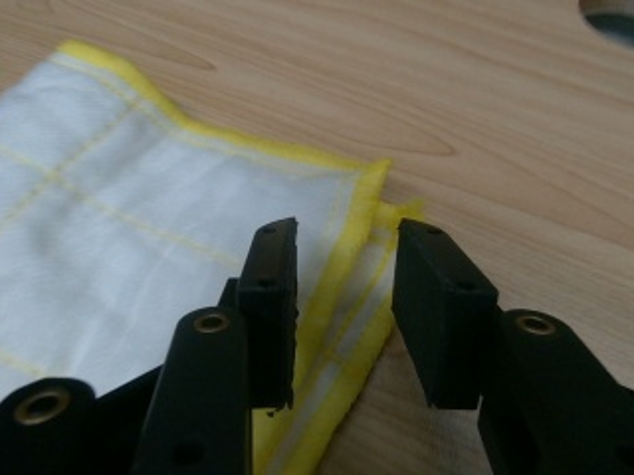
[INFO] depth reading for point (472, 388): 8 centimeters
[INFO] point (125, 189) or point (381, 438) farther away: point (125, 189)
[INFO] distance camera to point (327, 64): 17 centimeters
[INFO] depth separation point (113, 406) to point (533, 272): 6 centimeters
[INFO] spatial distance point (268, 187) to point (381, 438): 8 centimeters
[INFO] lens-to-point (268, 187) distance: 13 centimeters
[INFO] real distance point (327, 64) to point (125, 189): 9 centimeters
